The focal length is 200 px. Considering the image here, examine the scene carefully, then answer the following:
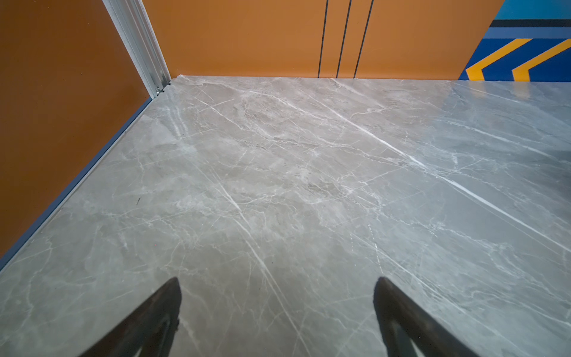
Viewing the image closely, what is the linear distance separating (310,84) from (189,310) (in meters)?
0.366

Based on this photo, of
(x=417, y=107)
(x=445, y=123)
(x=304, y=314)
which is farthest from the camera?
(x=417, y=107)

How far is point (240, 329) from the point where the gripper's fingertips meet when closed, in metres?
0.073

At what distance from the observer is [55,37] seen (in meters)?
0.255

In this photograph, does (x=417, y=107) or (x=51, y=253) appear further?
(x=417, y=107)

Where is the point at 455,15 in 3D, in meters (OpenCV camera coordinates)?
(0.295, -0.255, 0.338)

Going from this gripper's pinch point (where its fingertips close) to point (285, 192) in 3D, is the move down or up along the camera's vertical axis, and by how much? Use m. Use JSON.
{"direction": "up", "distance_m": 0.034}

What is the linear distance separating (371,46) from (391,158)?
24.9cm

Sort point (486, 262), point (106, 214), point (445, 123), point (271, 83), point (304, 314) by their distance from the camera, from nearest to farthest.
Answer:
point (304, 314) < point (486, 262) < point (106, 214) < point (445, 123) < point (271, 83)

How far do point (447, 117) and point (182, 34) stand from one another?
49.1 centimetres

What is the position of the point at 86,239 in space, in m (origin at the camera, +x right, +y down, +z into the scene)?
(-0.181, 0.055, 0.184)

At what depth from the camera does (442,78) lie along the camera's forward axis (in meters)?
0.402

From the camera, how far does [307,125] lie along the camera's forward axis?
29.4 centimetres

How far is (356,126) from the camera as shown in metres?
0.291

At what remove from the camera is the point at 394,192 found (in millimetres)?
213

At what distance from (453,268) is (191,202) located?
0.244 metres

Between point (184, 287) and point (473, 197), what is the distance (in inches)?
11.34

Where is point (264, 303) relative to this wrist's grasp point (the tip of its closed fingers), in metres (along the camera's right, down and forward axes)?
(-0.014, 0.039, 0.054)

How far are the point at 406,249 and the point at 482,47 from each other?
0.424m

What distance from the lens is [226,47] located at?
1.312 feet

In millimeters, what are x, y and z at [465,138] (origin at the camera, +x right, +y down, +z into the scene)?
(250, -47, 270)

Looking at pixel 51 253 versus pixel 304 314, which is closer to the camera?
pixel 304 314

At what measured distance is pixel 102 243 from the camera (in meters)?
0.182

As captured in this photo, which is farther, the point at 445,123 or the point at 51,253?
the point at 445,123

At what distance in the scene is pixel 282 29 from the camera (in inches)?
14.64

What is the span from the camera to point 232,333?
0.454ft

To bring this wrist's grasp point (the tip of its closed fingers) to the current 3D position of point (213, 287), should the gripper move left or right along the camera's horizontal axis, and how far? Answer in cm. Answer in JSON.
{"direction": "left", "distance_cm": 5.4}
